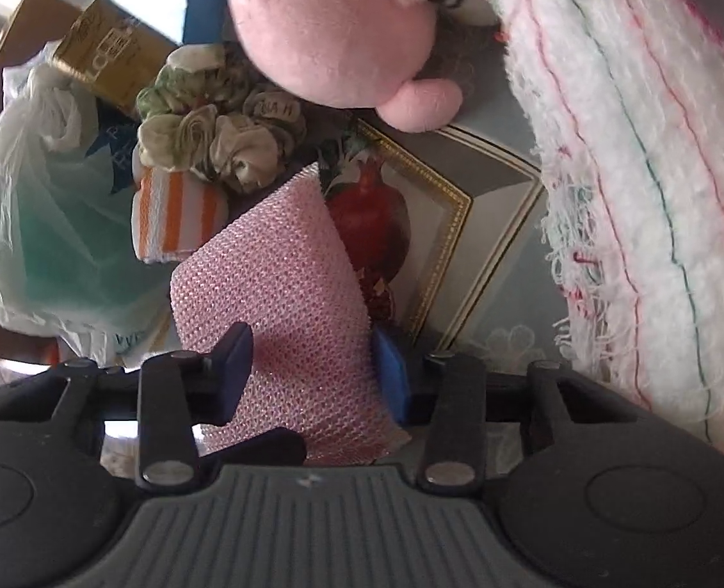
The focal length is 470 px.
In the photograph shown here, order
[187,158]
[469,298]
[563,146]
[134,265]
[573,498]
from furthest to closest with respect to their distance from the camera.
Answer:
[134,265] → [187,158] → [469,298] → [563,146] → [573,498]

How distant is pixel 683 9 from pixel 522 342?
10.8 cm

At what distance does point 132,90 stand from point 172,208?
0.100m

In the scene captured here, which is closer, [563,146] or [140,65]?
[563,146]

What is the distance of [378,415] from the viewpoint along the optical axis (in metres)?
0.134

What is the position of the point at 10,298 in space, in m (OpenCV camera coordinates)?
(-0.216, 0.011, 0.241)

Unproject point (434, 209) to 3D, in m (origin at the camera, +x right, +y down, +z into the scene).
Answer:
(0.026, -0.030, 0.169)

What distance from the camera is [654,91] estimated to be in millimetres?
96

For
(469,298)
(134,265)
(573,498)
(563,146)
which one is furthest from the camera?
(134,265)

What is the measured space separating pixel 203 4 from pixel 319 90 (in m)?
0.074

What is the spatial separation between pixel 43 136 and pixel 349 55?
0.203 meters

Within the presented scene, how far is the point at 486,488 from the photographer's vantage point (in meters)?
0.062

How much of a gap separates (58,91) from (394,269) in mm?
234

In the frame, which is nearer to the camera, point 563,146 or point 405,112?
point 563,146

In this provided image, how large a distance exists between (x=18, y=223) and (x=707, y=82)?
1.077ft

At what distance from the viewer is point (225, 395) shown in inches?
3.89

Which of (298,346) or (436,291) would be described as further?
(436,291)

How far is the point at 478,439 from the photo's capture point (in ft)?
0.231

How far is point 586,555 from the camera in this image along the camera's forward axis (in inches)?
1.79

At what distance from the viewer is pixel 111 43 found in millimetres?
233

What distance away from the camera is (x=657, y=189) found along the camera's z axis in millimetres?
100

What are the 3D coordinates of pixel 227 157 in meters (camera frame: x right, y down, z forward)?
(-0.060, -0.060, 0.201)

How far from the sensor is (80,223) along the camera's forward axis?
247 millimetres
